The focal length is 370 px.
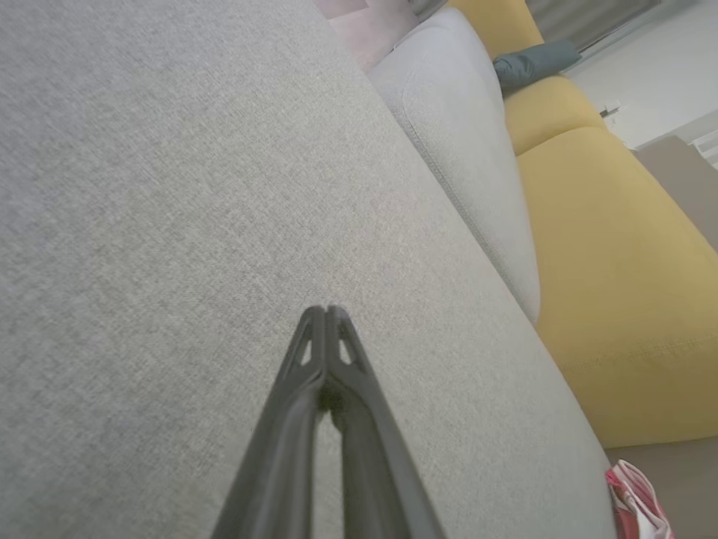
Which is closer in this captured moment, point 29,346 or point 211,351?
point 29,346

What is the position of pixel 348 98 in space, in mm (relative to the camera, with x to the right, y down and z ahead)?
(-9, -140, 304)

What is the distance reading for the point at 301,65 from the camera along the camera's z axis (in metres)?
0.262

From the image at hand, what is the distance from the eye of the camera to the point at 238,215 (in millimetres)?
160

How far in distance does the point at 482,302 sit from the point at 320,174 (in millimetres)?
206

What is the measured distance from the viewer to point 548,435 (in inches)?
14.01

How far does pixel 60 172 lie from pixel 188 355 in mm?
75

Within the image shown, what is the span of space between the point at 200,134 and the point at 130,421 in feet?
0.403

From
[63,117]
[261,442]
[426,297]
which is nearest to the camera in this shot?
[261,442]

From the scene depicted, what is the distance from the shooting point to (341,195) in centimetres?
22.8

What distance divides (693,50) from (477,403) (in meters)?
2.740

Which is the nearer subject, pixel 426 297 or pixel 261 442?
pixel 261 442

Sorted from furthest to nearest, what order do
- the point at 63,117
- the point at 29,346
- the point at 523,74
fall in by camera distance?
the point at 523,74 → the point at 63,117 → the point at 29,346

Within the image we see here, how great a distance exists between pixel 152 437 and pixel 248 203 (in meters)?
0.104

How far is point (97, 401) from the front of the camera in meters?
0.099

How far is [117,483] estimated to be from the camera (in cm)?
9.6

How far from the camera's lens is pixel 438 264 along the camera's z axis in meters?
0.302

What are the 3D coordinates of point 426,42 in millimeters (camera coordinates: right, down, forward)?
(188, -637, 1060)

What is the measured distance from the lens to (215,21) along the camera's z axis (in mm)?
206

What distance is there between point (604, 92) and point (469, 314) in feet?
8.679

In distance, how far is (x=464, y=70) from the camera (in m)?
1.128

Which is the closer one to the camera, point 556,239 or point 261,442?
point 261,442

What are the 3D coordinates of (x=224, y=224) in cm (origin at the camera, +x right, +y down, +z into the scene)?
(-5.7, -1.9, 15.2)
